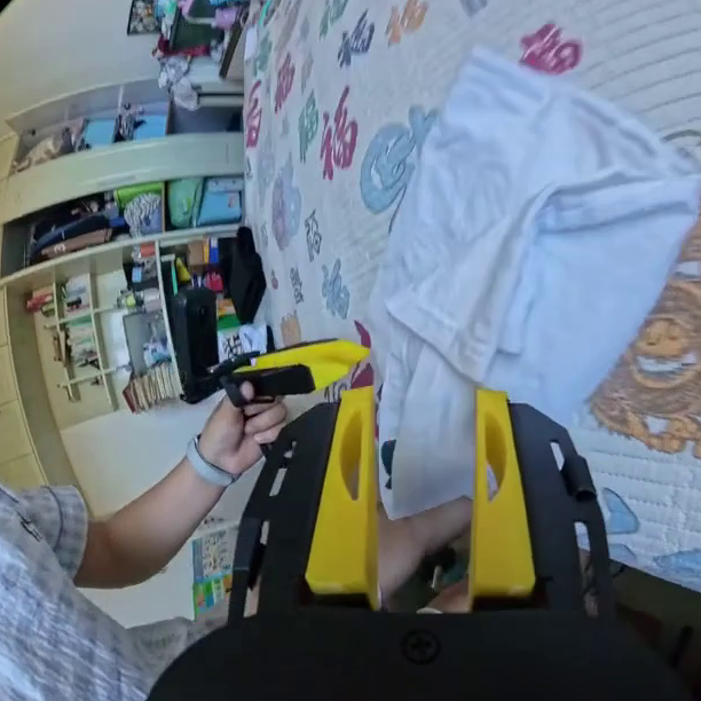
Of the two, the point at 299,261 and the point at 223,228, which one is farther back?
The point at 223,228.
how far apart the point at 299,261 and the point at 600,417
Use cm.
50.6 centimetres.
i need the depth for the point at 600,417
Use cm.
14.0 centimetres.
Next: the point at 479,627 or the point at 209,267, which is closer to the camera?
The point at 479,627.
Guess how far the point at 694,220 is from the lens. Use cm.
8.2 centimetres.
